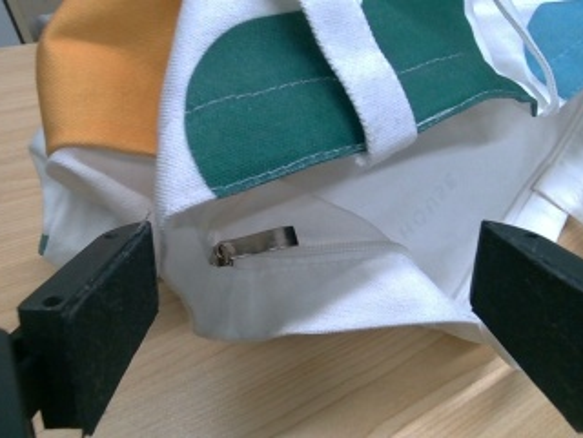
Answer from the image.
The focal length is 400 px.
(1) How far off is the point at (20,64) from whoever took this picture (cm)?
Solution: about 37.8 cm
(2) depth of the point at (51,125)
Measure in cm.
Solution: about 14.6 cm
(3) Depth to the point at (312,70), please. Measure in cm.
Solution: about 11.6 cm
(4) Does the point at (261,19) sit beyond the 20 cm mark from the camera? Write 1 for yes and 0 for no.
Solution: 0
(5) is the point at (290,139) closer than 20 cm to the camera
Write 1 for yes and 0 for no.
Solution: 1
(6) please estimate depth for the point at (341,345)
Measure in cm.
Solution: about 20.0 cm
(7) How far is the point at (434,395) from where the picture was taken (cm)?
Solution: about 18.7 cm
(8) Distance between the point at (261,19) and the point at (312,70) please
Measure in cm.
Solution: about 2.1 cm
